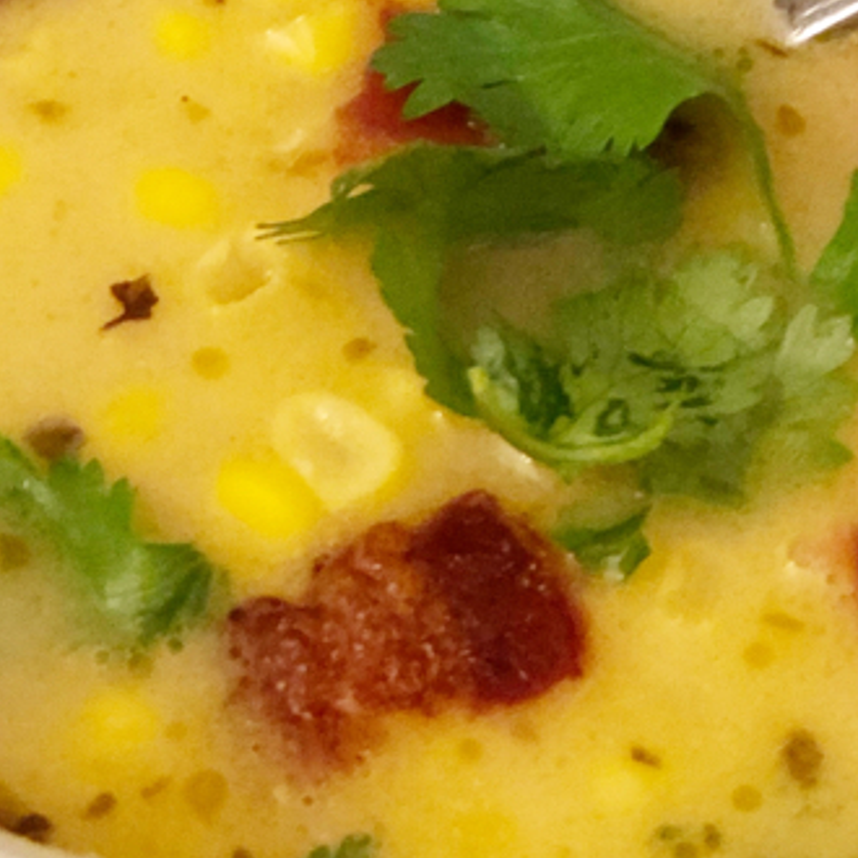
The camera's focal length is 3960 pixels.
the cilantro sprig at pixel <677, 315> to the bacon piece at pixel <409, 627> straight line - 2.9 centimetres
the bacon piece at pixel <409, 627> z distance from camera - 27.0 centimetres
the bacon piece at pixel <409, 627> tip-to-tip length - 2.4 centimetres
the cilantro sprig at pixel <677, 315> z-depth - 27.6 centimetres
